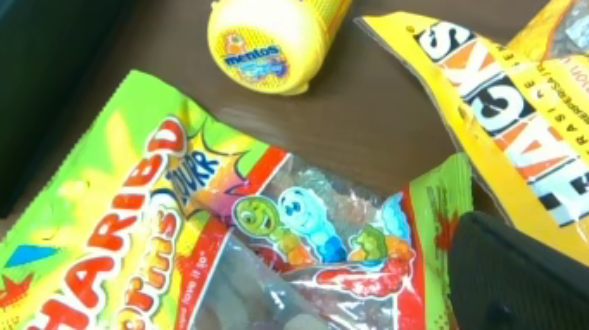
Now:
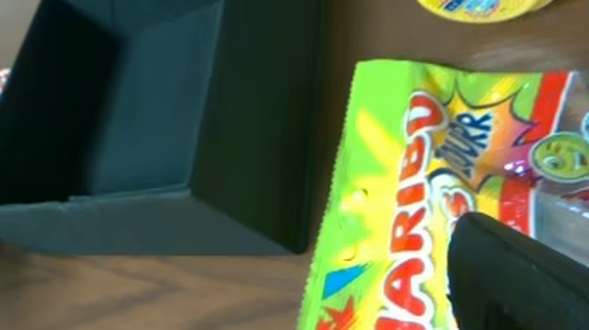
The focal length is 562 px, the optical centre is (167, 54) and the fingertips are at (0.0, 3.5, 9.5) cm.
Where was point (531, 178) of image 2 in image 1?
[227, 223]
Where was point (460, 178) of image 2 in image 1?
[178, 203]
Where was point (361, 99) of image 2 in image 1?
[122, 102]
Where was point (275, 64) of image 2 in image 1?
[63, 35]
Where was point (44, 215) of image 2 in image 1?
out of view
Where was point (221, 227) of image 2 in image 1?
out of view
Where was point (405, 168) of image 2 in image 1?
[132, 177]
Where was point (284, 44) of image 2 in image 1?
[79, 21]
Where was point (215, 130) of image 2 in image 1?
out of view
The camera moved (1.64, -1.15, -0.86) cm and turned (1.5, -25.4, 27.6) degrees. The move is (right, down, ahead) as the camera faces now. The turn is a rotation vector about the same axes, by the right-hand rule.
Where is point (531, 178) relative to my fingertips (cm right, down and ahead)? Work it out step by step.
Same point in image 1: (227, 223)
Lens distortion: small
Corrected for the turn = (227, 223) rotated by (-1.5, 25.4, -27.6) degrees = (601, 149)
Shift in x = 601 - 531 = 70 px
Pixels from centre = 601 - 167 = 434 px
Depth = (focal length · move right - pixels from centre · move ahead) / shift = (562 · 1.64 - 434 · (-0.86)) / 70 = (921.68 - (-373.24)) / 70 = 1294.92 / 70 = 18.5 cm
Right of the camera ≈ 12.1 cm
Down from the camera ≈ 4.2 cm
Offset = (right, down, depth) - fingertips = (12.1, 4.2, 18.5) - (0.0, 3.5, 9.5) = (12.1, 0.7, 9.0) cm
If I closed now, would that point be between the fingertips? no
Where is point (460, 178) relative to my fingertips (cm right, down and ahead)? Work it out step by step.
Same point in image 1: (178, 203)
Lens distortion: small
Corrected for the turn = (178, 203) rotated by (-1.5, 25.4, -27.6) degrees = (526, 150)
Shift in x = 526 - 460 = 66 px
Pixels from centre = 526 - 167 = 359 px
Depth = (focal length · move right - pixels from centre · move ahead) / shift = (562 · 1.64 - 359 · (-0.86)) / 66 = (921.68 - (-308.74)) / 66 = 1230.42 / 66 = 18.6 cm
Right of the camera = (x - centre x) · depth / focal length = (460 - 167) · 18.6 / 562 = 9.7 cm
Down from the camera = (y - centre y) · depth / focal length = (178 - 54) · 18.6 / 562 = 4.1 cm
Offset = (right, down, depth) - fingertips = (9.7, 4.1, 18.6) - (0.0, 3.5, 9.5) = (9.7, 0.6, 9.1) cm
If I closed now, would that point be between the fingertips? no
